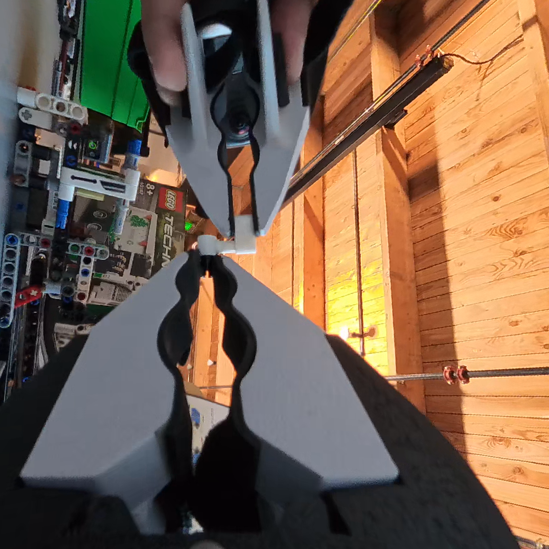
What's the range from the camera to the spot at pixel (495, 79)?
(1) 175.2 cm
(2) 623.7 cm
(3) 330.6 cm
(3)
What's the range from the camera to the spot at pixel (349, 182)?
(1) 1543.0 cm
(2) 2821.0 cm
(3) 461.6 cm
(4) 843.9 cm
(3)
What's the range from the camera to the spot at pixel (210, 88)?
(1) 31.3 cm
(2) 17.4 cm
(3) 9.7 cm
(2)
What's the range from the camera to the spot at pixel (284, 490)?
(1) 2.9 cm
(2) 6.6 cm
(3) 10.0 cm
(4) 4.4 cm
(2)
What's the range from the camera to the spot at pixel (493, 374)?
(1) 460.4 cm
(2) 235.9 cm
(2)
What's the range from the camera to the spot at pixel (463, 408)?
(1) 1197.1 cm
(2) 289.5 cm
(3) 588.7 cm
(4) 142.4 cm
(2)
